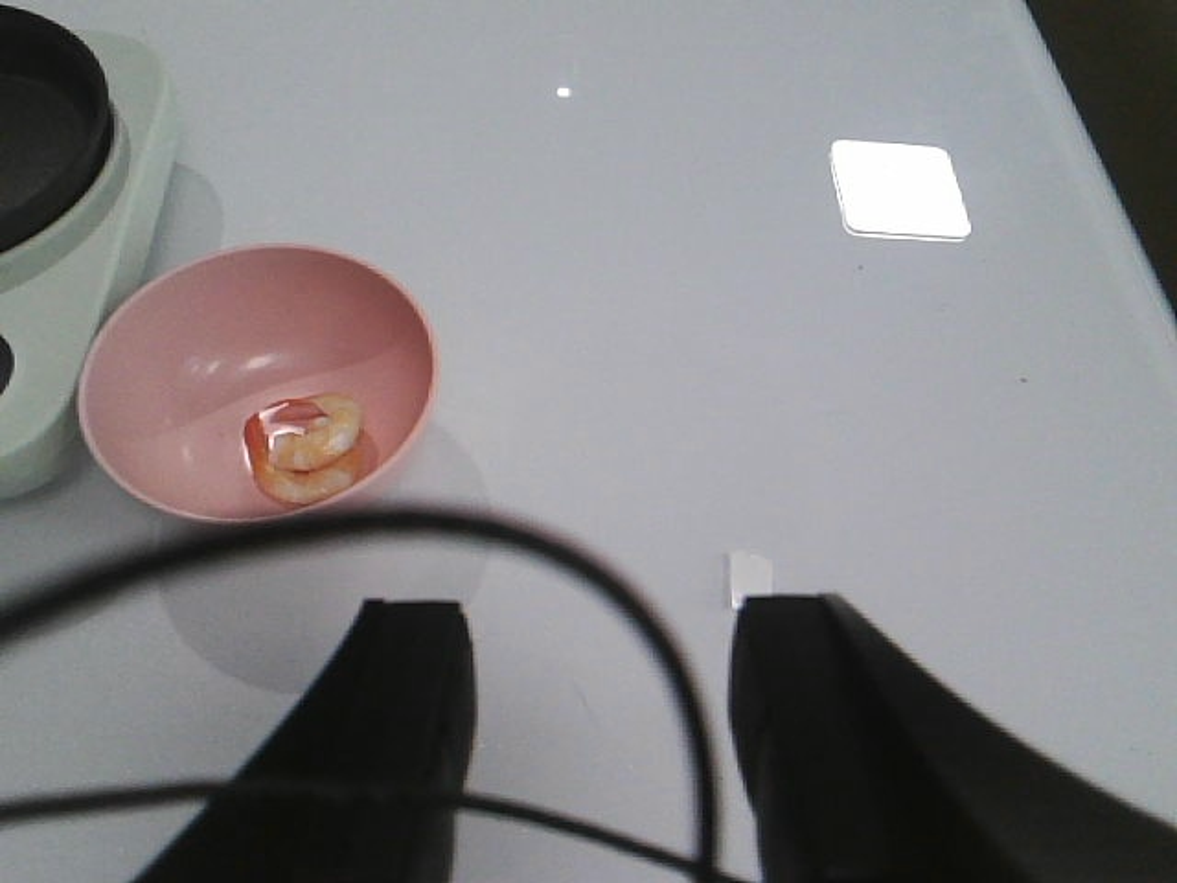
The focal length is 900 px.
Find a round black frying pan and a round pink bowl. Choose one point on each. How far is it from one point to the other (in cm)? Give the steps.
Round black frying pan: at (56, 102), depth ≈ 43.0 cm
Round pink bowl: at (251, 326), depth ≈ 40.5 cm
Difference across the image ≈ 14.7 cm
Depth difference = 43.0 - 40.5 = 2.5 cm
Distance = √(difference across the image² + depth difference²) = √(14.7² + 2.5²) = 14.9 cm
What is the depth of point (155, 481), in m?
0.36
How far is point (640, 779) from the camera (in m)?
0.34
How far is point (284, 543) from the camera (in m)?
0.38
